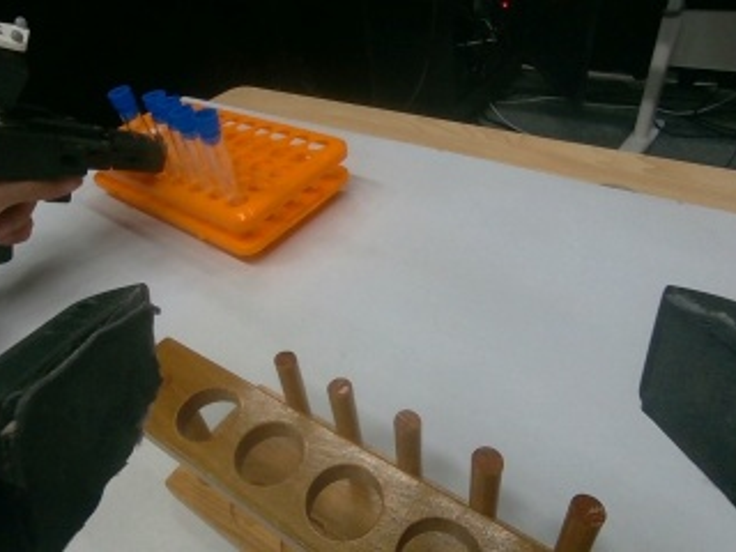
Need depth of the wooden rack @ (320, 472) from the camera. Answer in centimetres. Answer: Around 15.3 centimetres.
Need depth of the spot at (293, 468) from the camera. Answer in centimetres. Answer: Around 16.3 centimetres.
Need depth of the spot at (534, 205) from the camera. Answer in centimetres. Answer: Around 39.0 centimetres.
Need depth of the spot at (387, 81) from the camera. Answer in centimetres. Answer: Around 159.2 centimetres.
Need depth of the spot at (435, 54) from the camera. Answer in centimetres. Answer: Around 153.5 centimetres.
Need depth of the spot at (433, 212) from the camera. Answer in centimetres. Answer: Around 39.8 centimetres.
